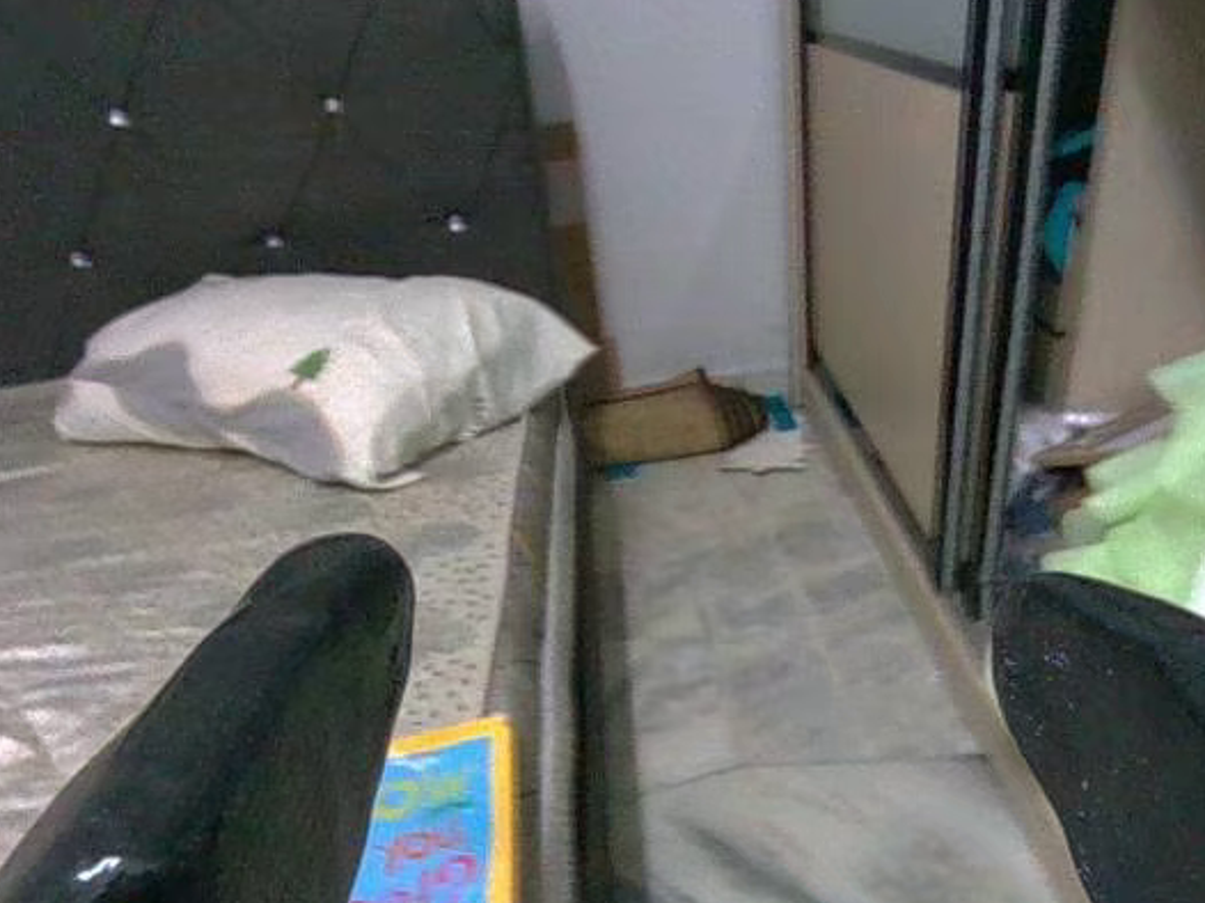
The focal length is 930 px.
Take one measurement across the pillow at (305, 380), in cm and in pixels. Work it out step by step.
Real size ≈ 63.2 cm
Endpoints: (70, 376), (558, 385)
Apparent size = √((558 − 70)² + (385 − 376)²) = 488 px
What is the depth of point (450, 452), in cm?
107.5
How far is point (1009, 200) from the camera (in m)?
0.960
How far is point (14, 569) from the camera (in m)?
0.957
